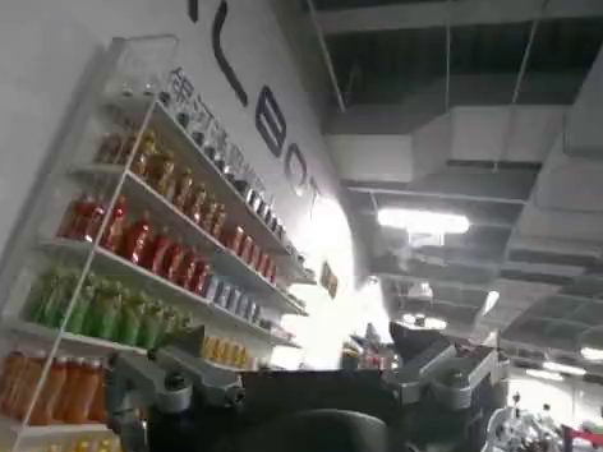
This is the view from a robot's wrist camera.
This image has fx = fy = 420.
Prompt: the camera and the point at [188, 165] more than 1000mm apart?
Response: yep

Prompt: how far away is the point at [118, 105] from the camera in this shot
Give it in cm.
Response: 171.1cm

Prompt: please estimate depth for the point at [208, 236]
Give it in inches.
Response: 83.6in

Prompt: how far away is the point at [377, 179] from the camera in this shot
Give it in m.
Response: 5.300m

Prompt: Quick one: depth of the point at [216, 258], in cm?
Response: 246.1cm

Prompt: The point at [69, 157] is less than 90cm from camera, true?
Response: nope

